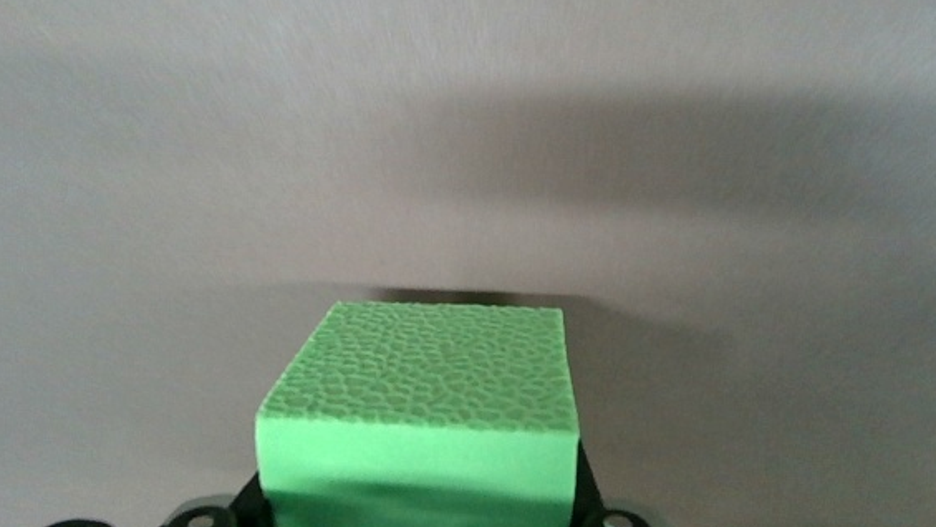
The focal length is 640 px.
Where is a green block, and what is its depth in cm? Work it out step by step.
Location: (418, 430)
Edges: (259, 466), (575, 466)
Apparent size = 575 − 259 = 316 px
Physical size ≈ 5.7 cm
Depth = focal length × physical size / apparent size = 640 × 5.7 / 316 = 11.5 cm
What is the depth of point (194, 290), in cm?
19.6
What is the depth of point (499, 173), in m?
0.178
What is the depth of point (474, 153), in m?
0.177
